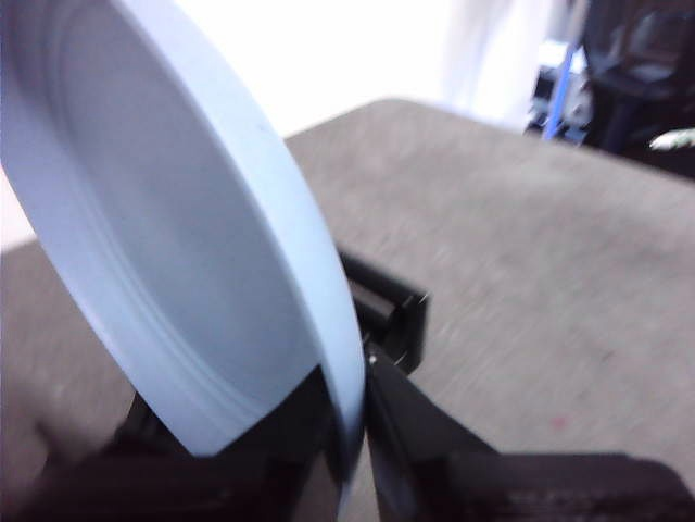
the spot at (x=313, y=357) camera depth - 13 cm
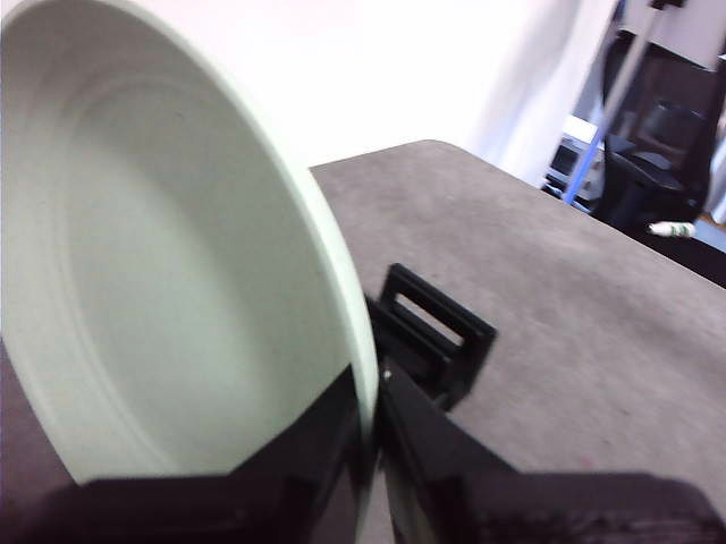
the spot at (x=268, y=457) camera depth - 8 cm
